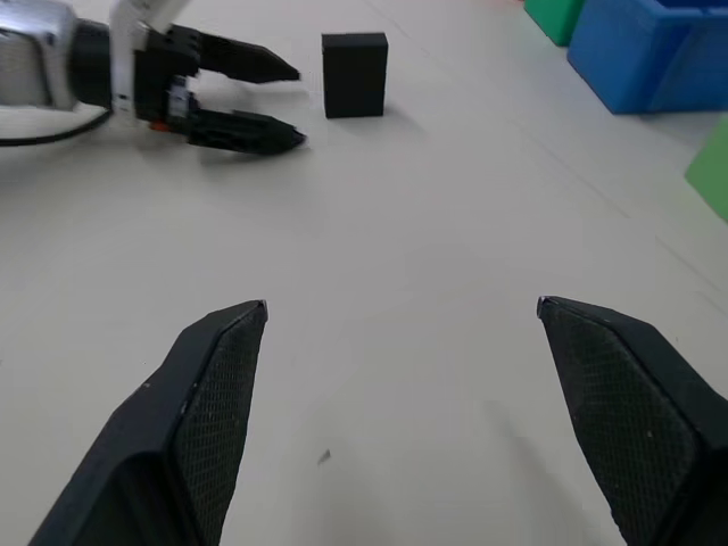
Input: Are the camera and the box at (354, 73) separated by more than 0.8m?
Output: no
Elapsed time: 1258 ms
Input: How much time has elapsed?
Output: 1258 ms
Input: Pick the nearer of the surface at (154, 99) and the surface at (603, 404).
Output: the surface at (603, 404)
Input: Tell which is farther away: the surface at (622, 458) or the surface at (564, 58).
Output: the surface at (564, 58)
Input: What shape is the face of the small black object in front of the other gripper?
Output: Rectangular
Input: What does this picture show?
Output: A wrist camera's view of a pale tabletop, with dark gripper fingers in the foreground, another robot gripper near a small black block, and blue and green objects at the upper right.
